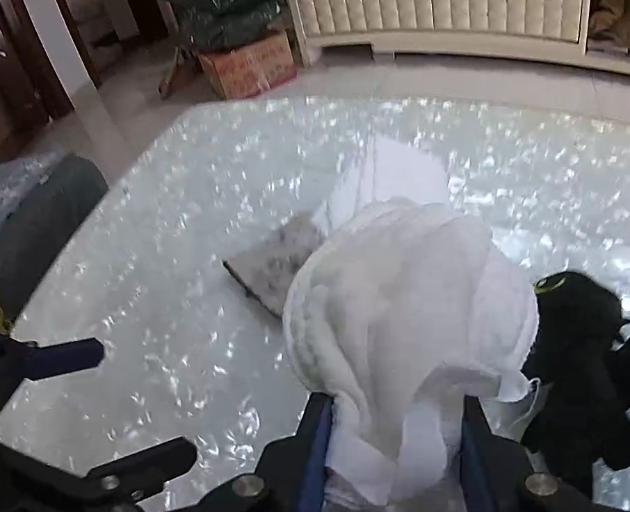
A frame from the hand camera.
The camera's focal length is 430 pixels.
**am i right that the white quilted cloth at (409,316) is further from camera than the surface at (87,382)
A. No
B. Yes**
A. No

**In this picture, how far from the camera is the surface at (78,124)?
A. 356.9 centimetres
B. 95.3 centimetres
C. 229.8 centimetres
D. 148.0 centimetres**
C. 229.8 centimetres

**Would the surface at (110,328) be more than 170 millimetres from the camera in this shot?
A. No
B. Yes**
B. Yes

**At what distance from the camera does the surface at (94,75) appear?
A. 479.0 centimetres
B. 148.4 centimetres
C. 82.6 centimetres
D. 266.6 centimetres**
D. 266.6 centimetres

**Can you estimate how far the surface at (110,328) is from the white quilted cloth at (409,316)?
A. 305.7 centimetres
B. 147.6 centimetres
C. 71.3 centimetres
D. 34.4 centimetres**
D. 34.4 centimetres

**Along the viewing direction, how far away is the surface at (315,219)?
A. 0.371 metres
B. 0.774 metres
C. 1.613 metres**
A. 0.371 metres

